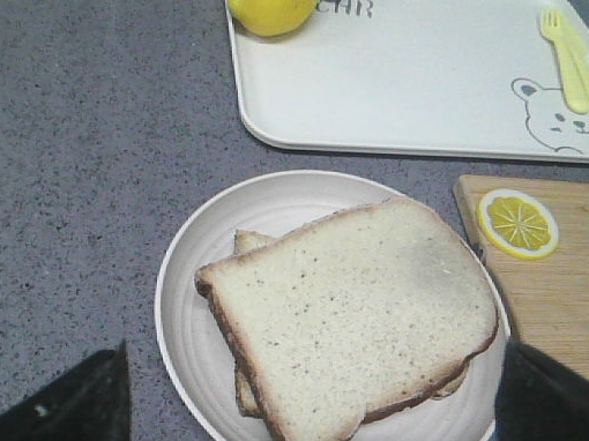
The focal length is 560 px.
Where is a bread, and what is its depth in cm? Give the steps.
Location: (350, 318)
Edge pixels: (311, 223), (403, 408)
Span in pixels = sqrt((403 - 311)**2 + (408 - 223)**2) = 207 px
Actual span ~ 10.5 cm
Depth = focal length * actual span / span in pixels = 560 * 10.5 / 207 = 28.4 cm
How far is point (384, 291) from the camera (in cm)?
29.0
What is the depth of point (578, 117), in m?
0.506
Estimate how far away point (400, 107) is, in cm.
45.9
